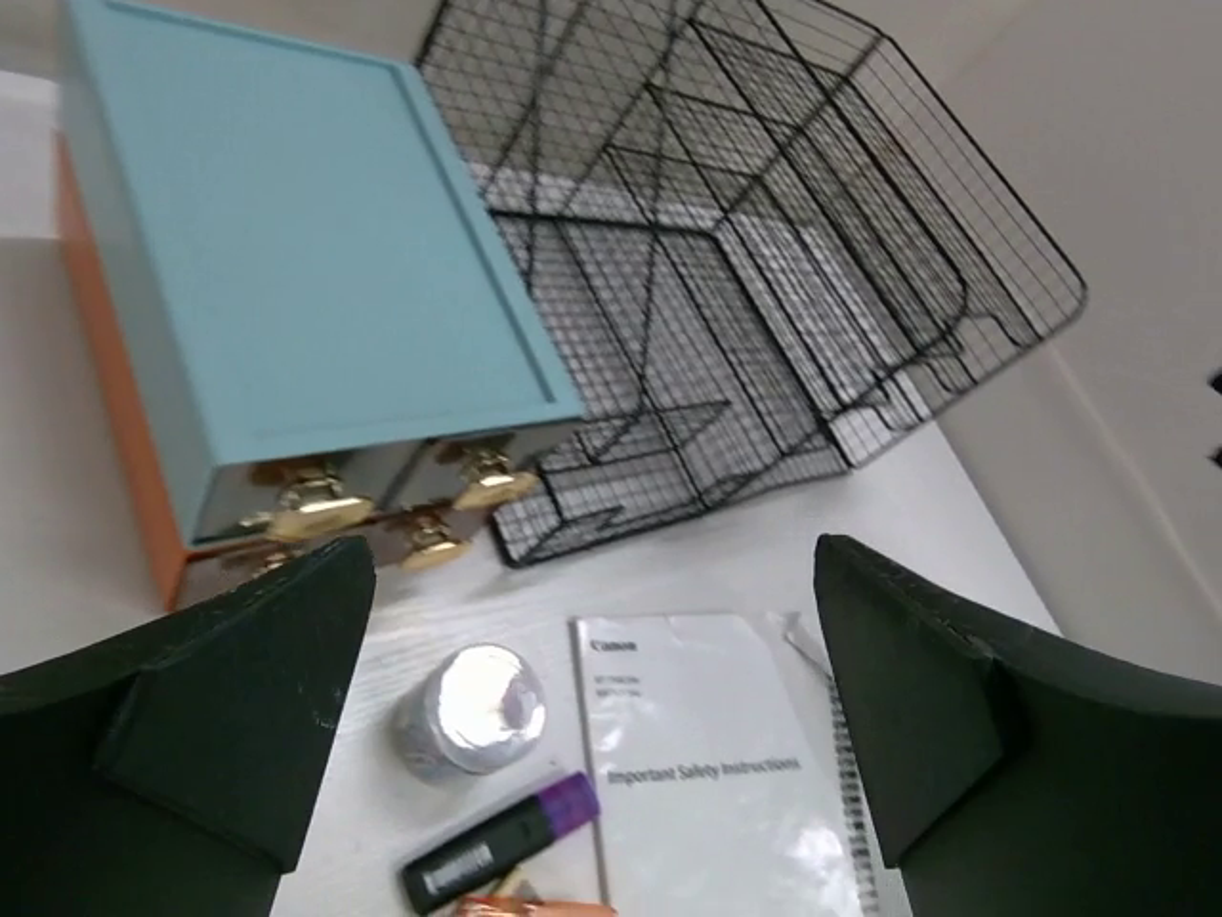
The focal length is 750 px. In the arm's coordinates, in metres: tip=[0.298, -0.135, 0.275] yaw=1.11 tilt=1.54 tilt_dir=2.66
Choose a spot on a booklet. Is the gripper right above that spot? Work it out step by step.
Booklet: pixel (707, 765)
Going straight down, the gripper lands at: (288, 814)
Gap right in the image ≈ 0.239 m
Gap up in the image ≈ 0.055 m
Image right, in the arm's axes = (cos(yaw), sin(yaw)) = (cos(1.11), sin(1.11)) = (0.445, 0.896)
Image up, in the arm's axes = (-sin(yaw), cos(yaw)) = (-0.896, 0.445)
Move = gap right × image right + gap up × image up = 0.239 × (0.445, 0.896) + 0.055 × (-0.896, 0.445) = (0.057, 0.239) m
New position = tip + move = (0.298, -0.135) + (0.057, 0.239) = (0.355, 0.104) m
Length of the move = √(0.057² + 0.239²) = 0.246 m
Lined up (within 0.02 m)? 0.246 ≥ 0.02, so no
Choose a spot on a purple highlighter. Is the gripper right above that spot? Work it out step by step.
Purple highlighter: pixel (501, 845)
Going straight down, the gripper lands at: (288, 814)
Gap right in the image ≈ 0.098 m
Gap up in the image ≈ -0.006 m
Image right, in the arm's axes = (cos(yaw), sin(yaw)) = (cos(1.11), sin(1.11)) = (0.445, 0.896)
Image up, in the arm's axes = (-sin(yaw), cos(yaw)) = (-0.896, 0.445)
Move = gap right × image right + gap up × image up = 0.098 × (0.445, 0.896) + (-0.006) × (-0.896, 0.445) = (0.049, 0.085) m
New position = tip + move = (0.298, -0.135) + (0.049, 0.085) = (0.347, -0.050) m
Length of the move = √(0.049² + 0.085²) = 0.098 m
Lined up (within 0.02 m)? 0.098 ≥ 0.02, so no
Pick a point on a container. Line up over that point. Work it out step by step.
Container: pixel (472, 711)
Going straight down, the gripper lands at: (288, 814)
Gap right in the image ≈ 0.062 m
Gap up in the image ≈ 0.043 m
Image right, in the arm's axes = (cos(yaw), sin(yaw)) = (cos(1.11), sin(1.11)) = (0.445, 0.896)
Image up, in the arm's axes = (-sin(yaw), cos(yaw)) = (-0.896, 0.445)
Move = gap right × image right + gap up × image up = 0.062 × (0.445, 0.896) + 0.043 × (-0.896, 0.445) = (-0.011, 0.075) m
New position = tip + move = (0.298, -0.135) + (-0.011, 0.075) = (0.287, -0.060) m
Length of the move = √((-0.011)² + 0.075²) = 0.076 m
Lined up to begin with (within 0.02 m)? 0.076 ≥ 0.02, so no
